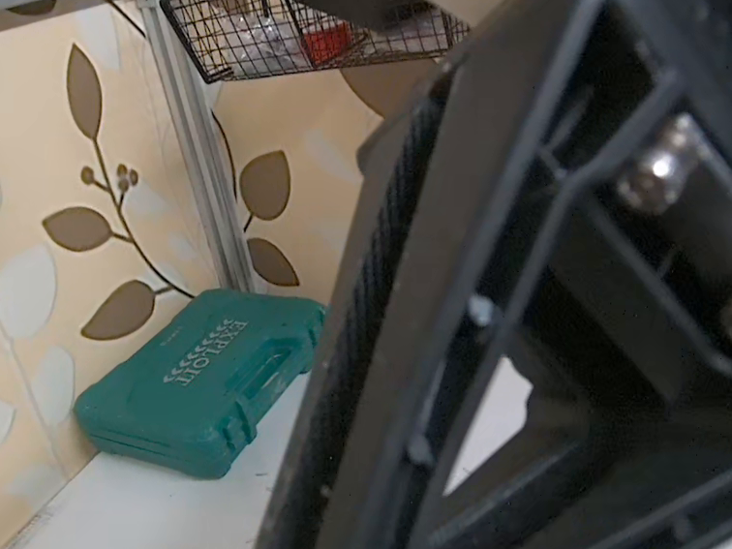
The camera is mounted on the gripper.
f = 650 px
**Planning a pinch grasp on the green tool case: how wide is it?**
0.237 meters

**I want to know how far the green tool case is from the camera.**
0.635 meters

